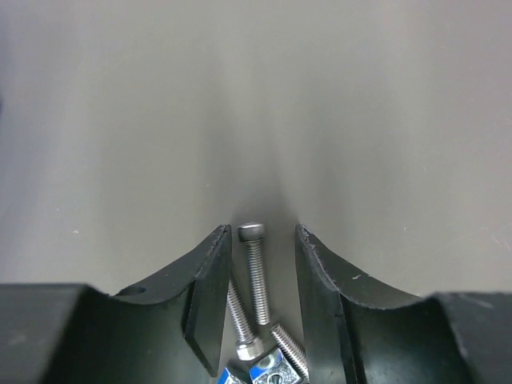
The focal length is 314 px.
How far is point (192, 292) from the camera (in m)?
0.08
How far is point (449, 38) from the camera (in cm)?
14.9
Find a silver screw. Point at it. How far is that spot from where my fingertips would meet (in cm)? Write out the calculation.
Where the fingertips would meet: pixel (261, 233), depth ≈ 14.9 cm
Silver screw: pixel (256, 275), depth ≈ 15.0 cm
Forward = object depth − fingertip depth = 15.0 − 14.9 = 0.1 cm
Right of the fingertips ≈ -0.3 cm
Down from the fingertips ≈ 2.1 cm
Distance = √(forward² + right² + down²) = √(0.1² + (-0.3)² + 2.1²) = 2.1 cm
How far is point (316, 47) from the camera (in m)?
0.15
